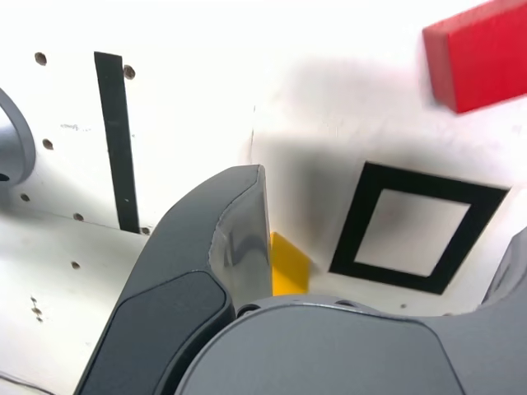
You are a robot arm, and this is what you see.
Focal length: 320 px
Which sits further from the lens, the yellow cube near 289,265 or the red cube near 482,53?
The farther one is the yellow cube.
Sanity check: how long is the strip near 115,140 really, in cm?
I'd guess 15cm.
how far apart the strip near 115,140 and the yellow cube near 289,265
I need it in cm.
16cm
